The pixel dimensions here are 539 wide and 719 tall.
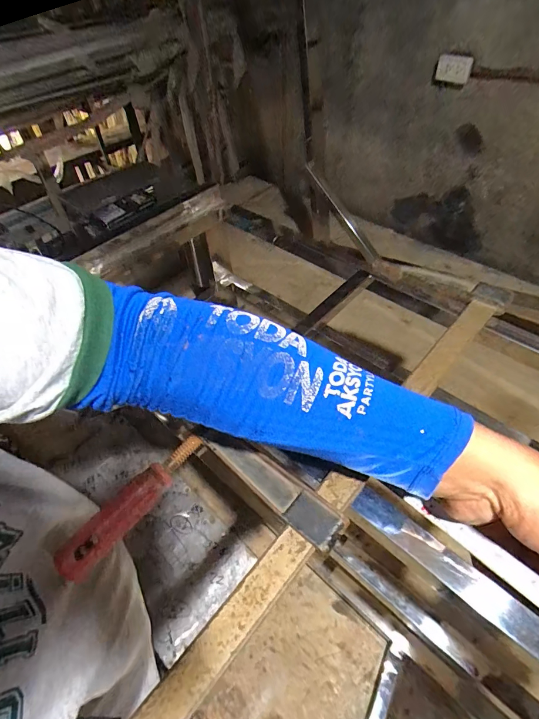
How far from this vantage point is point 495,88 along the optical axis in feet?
4.44

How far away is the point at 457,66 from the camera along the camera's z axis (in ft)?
4.51

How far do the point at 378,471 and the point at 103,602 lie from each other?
279 millimetres

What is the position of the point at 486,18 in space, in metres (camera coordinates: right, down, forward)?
(0.730, -1.146, 1.217)

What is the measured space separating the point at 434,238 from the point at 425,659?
172.0 centimetres

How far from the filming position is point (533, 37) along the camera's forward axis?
1.20 meters

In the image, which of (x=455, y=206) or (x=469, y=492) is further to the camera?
(x=455, y=206)

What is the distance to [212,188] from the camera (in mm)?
633

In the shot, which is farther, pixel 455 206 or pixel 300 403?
pixel 455 206

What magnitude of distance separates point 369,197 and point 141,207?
4.241 feet

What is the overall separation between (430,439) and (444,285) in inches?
11.69

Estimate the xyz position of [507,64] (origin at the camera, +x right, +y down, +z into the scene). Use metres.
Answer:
(0.850, -1.051, 1.291)

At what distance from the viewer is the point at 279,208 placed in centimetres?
143.1

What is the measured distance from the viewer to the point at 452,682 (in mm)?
491

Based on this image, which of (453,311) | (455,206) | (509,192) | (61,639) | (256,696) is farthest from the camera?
(455,206)

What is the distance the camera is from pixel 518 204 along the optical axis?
58.18 inches

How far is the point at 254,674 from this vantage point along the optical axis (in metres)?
0.52

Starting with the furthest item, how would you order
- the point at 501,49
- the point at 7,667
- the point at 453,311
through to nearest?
the point at 501,49 > the point at 453,311 > the point at 7,667

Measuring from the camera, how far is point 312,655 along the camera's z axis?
1.741 ft

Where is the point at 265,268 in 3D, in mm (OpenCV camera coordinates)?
(-12, -278, 1103)

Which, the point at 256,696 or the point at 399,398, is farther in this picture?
the point at 256,696

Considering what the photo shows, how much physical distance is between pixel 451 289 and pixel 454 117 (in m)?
1.46

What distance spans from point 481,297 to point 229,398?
0.35 metres
